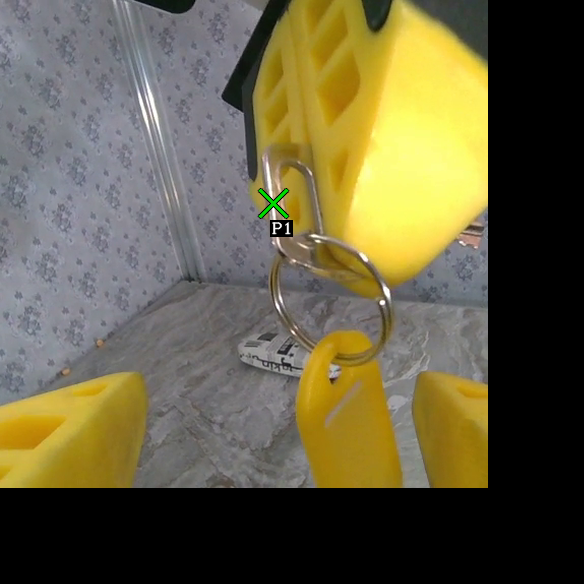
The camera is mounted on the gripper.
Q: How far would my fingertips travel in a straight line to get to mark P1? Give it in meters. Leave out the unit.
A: 0.050
